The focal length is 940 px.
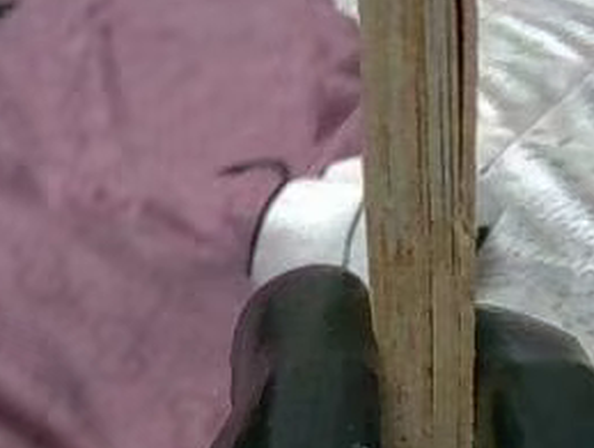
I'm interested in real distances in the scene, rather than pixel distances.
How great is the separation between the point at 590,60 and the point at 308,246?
310 mm

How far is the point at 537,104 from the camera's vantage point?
0.470m

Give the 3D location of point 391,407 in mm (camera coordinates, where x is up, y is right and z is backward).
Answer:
(-15, 8, -76)

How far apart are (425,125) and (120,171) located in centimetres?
32.2

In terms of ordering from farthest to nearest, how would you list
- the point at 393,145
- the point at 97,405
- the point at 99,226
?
the point at 99,226, the point at 97,405, the point at 393,145

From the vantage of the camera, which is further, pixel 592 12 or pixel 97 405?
pixel 592 12

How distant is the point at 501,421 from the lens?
0.224 ft

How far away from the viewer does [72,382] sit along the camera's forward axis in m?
0.200

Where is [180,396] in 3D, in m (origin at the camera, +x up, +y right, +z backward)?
(-0.040, -0.027, -0.215)

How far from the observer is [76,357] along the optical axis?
0.672 ft

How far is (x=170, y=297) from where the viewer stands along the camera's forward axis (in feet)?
0.765

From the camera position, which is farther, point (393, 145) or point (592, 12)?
point (592, 12)

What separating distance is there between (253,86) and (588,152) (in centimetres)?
15.6

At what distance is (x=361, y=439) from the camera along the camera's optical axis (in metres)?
0.067

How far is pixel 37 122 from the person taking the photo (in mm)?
441

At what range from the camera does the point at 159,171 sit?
0.380 m

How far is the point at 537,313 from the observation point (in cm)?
30.9

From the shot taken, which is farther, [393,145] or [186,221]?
[186,221]

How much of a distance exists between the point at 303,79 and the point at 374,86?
0.358m

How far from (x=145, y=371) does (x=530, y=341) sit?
0.490 feet

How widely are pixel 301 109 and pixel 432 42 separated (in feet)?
1.087

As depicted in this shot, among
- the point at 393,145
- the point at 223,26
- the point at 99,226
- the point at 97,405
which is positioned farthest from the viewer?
the point at 223,26

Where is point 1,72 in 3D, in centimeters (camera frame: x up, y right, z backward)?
(8.0, -15.7, -50.8)
